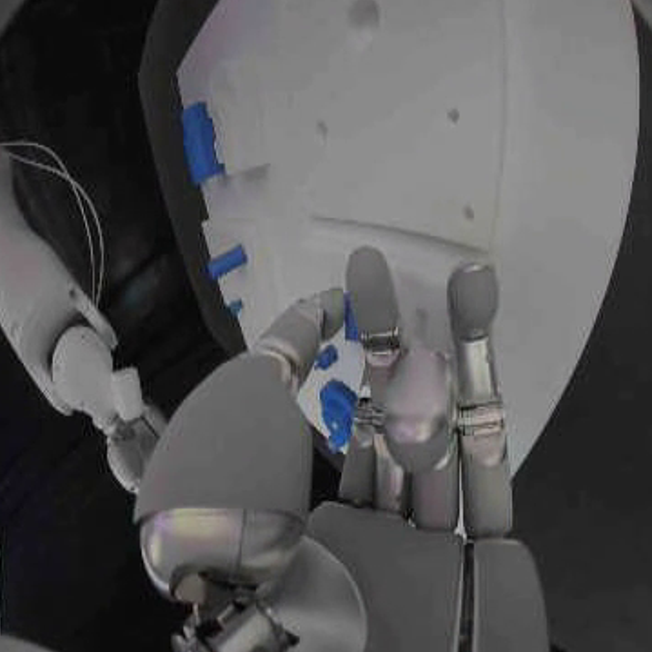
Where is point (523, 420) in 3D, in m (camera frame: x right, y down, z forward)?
(0.106, 0.037, 0.102)

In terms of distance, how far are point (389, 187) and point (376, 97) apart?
1.38 inches

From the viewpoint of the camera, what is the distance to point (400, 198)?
10.7cm

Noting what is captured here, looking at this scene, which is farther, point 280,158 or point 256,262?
point 256,262

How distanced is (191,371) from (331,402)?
3.579 feet

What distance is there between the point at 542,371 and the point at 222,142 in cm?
25.8

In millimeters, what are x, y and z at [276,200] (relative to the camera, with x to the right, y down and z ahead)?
(-38, -78, 183)

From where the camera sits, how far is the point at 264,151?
0.541 feet

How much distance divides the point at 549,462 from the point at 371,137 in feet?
0.563

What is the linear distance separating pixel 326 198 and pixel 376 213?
0.120 feet

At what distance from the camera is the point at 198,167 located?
0.659 ft

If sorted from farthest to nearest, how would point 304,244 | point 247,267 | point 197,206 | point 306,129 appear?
point 197,206 > point 247,267 > point 304,244 > point 306,129

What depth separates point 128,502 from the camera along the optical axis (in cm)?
67.1

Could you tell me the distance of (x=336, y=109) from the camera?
111mm

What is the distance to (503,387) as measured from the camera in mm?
107

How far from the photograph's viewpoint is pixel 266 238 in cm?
21.5

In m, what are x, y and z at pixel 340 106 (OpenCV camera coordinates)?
(0.007, -0.090, 0.109)

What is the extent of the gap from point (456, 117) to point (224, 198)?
24.2 centimetres

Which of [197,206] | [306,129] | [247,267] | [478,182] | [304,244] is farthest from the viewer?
[197,206]

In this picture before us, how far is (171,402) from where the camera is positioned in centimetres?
96.9

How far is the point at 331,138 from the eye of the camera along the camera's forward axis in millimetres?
121

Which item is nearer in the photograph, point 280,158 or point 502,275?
point 502,275
